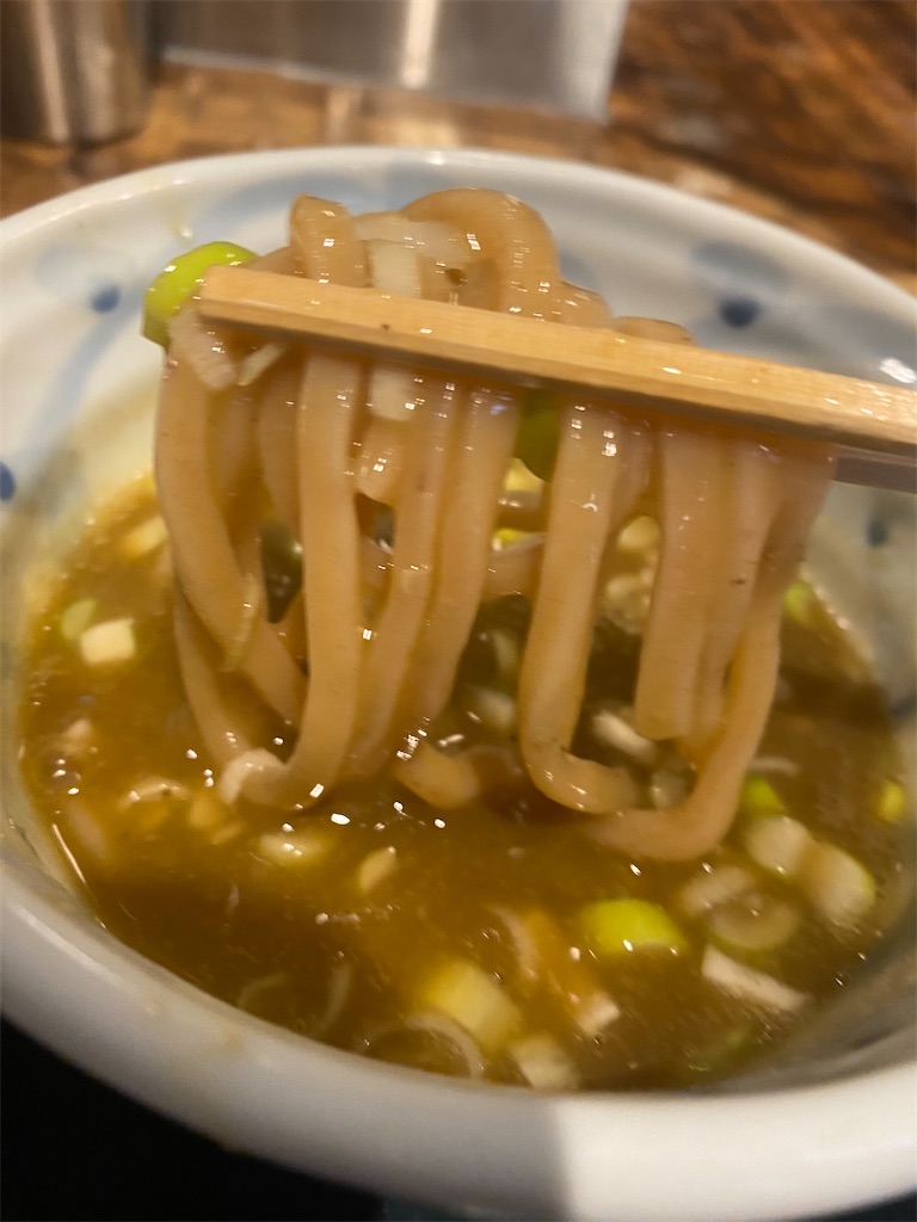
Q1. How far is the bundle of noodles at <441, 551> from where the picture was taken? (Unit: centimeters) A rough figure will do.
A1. 16

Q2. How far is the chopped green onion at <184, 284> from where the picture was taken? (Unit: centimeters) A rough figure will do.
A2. 16

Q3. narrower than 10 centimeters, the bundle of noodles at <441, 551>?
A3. yes

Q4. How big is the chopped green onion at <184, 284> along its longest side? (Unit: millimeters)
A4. 15

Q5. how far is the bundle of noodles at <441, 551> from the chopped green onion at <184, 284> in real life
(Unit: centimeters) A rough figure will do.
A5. 4

